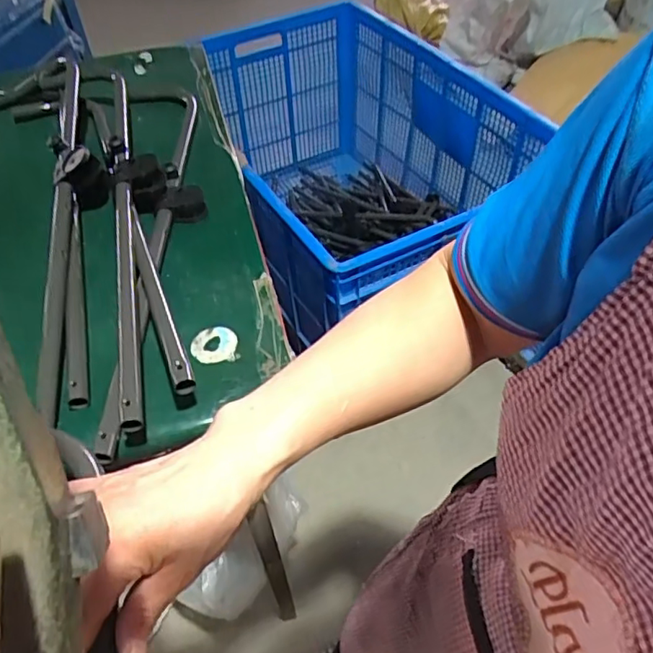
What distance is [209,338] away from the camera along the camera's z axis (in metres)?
0.584

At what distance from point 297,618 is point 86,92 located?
1034mm

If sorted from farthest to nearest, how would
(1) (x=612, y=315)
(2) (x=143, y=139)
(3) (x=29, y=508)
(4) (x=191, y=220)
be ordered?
1. (2) (x=143, y=139)
2. (4) (x=191, y=220)
3. (1) (x=612, y=315)
4. (3) (x=29, y=508)

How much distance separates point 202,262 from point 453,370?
1.203 ft

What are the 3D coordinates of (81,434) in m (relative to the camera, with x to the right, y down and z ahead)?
(-0.225, 0.100, 0.529)

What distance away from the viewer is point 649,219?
0.757 ft

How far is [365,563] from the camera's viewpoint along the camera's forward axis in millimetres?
1278

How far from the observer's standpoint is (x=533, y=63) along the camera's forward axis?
234.4 centimetres

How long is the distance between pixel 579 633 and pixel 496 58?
2382 mm

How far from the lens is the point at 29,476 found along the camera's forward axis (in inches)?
6.35

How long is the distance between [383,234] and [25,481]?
1.598m

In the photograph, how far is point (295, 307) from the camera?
1.363 m

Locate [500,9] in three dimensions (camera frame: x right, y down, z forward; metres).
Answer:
(0.622, -1.135, 2.061)

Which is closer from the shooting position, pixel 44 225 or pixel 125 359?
pixel 125 359

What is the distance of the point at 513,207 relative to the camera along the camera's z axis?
0.339 meters

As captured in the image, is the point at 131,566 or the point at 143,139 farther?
the point at 143,139

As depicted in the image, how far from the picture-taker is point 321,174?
228.5 cm

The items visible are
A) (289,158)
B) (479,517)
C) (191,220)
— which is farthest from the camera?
(289,158)

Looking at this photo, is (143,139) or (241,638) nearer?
(143,139)

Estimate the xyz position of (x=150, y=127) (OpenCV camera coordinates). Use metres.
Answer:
(-0.275, -0.312, 0.903)

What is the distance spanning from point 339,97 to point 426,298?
1899 mm

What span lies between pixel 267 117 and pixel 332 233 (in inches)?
26.21

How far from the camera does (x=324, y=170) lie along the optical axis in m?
2.288
